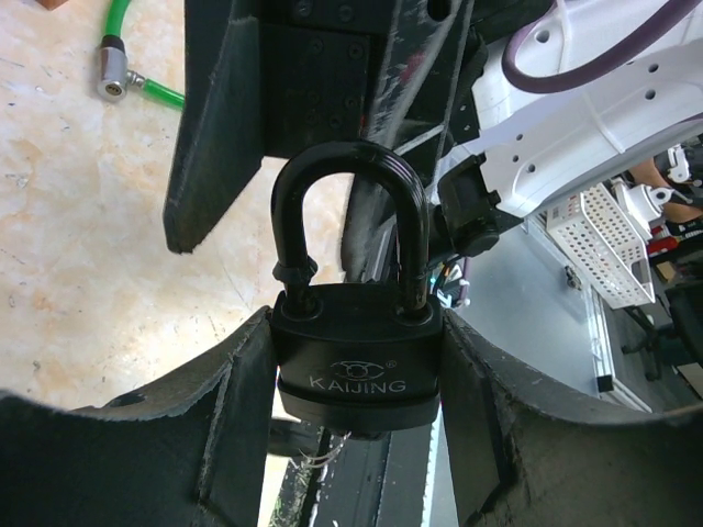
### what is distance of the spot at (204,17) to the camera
12.3cm

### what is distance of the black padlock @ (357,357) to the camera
12.1cm

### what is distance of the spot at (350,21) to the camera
14.7cm

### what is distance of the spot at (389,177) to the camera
10.2cm

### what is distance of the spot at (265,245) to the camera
40.6cm

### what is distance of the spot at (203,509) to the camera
7.7cm

